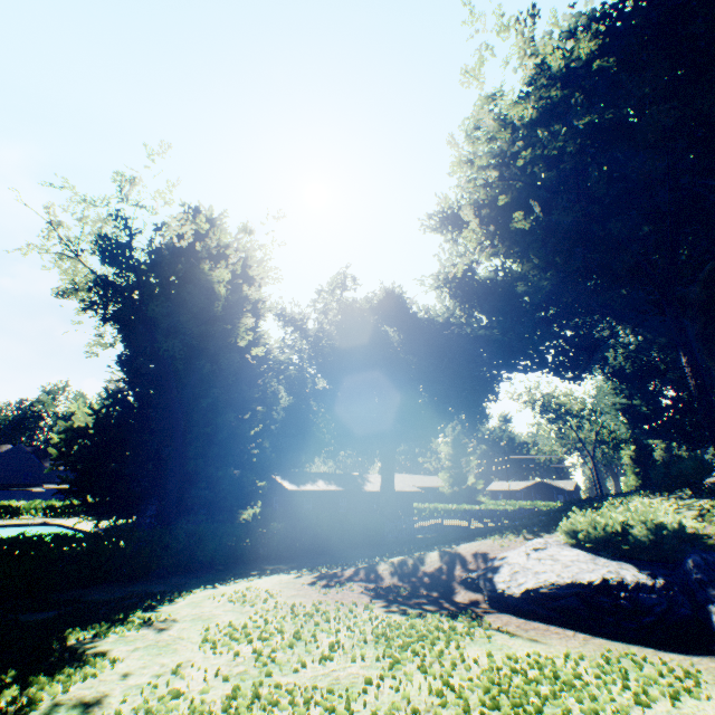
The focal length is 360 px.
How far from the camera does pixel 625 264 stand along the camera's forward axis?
1911 cm

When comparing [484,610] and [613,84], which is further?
[613,84]

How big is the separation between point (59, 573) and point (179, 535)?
434 centimetres

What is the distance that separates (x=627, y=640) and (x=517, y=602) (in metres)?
2.00

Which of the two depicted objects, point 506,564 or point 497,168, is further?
point 497,168

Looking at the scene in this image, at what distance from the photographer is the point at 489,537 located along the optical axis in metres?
11.9

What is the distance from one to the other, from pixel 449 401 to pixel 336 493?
17.6 m

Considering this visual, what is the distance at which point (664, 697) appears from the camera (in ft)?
15.5

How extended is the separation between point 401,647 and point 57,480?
102195 millimetres

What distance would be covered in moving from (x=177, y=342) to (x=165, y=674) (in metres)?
16.3

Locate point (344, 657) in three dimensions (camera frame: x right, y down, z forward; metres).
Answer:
(-0.21, 4.81, 5.73)

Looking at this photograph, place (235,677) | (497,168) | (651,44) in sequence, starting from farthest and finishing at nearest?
(497,168), (651,44), (235,677)

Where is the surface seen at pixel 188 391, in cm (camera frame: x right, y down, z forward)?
(-1032, 208, 2180)

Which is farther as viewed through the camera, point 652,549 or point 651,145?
point 651,145

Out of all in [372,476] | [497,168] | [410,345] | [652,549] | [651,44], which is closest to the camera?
[652,549]

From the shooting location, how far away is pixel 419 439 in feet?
144

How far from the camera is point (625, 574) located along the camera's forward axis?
738 centimetres

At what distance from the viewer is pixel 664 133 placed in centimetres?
1717

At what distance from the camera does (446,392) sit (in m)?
44.9

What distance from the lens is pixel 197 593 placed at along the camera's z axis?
9984 millimetres

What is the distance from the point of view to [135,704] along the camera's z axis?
438 cm

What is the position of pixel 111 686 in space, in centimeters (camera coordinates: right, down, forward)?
(-328, 439, 477)

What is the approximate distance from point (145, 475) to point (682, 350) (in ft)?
92.2
